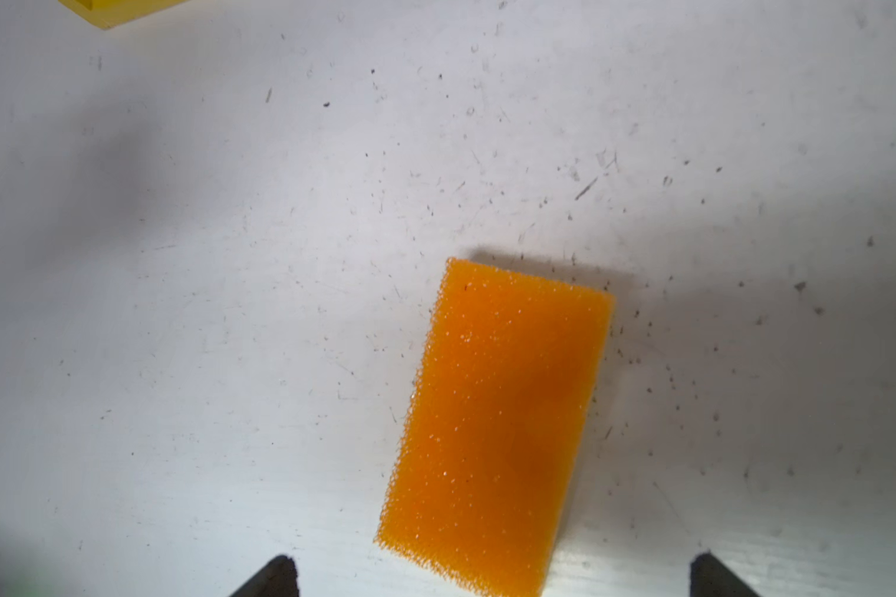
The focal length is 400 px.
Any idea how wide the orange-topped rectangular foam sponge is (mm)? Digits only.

66

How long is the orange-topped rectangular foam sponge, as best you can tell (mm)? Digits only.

112

